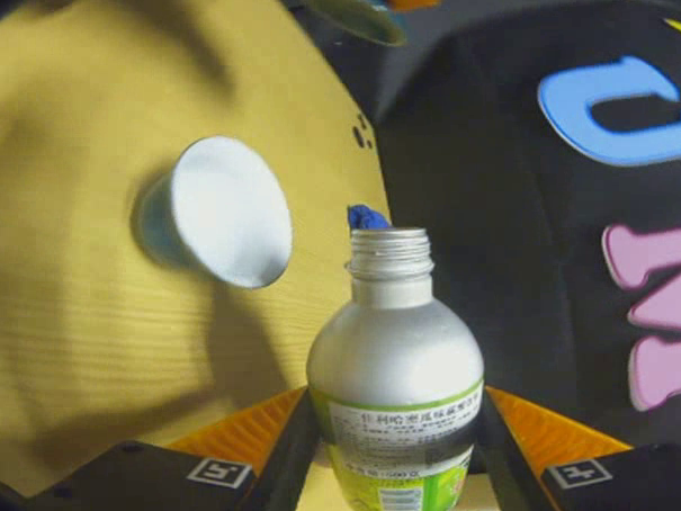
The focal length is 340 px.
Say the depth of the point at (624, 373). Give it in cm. About 31.4 cm
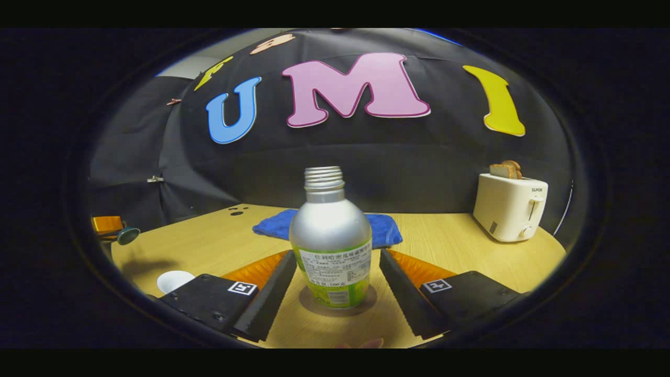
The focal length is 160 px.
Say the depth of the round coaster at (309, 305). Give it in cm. About 14.9 cm
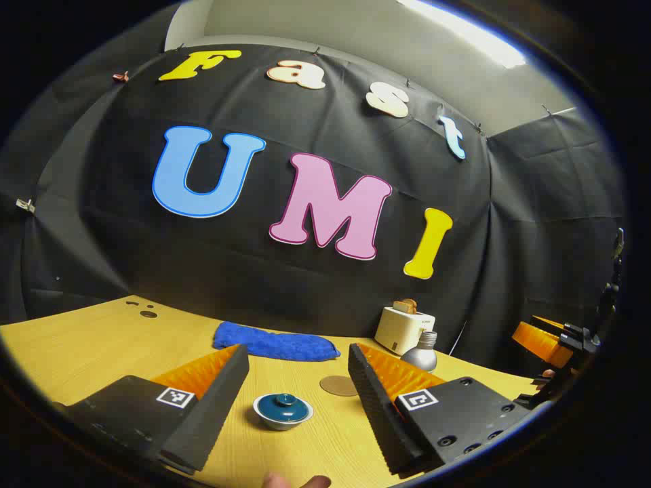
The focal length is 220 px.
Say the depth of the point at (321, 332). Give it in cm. About 70.8 cm
